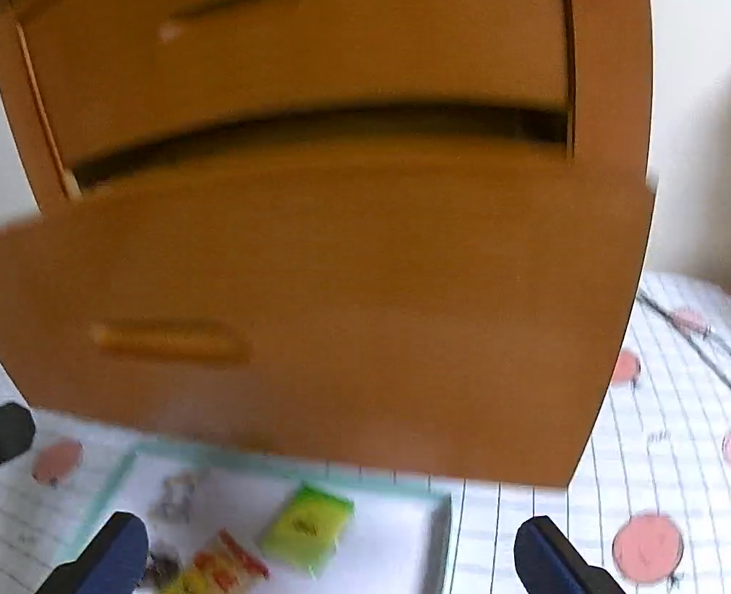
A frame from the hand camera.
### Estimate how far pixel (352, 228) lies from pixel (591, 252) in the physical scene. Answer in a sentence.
It comes to 3.0 inches.

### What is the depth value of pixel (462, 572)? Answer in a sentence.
That's 10.4 inches.

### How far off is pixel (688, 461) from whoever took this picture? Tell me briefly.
Roughly 12.3 inches.

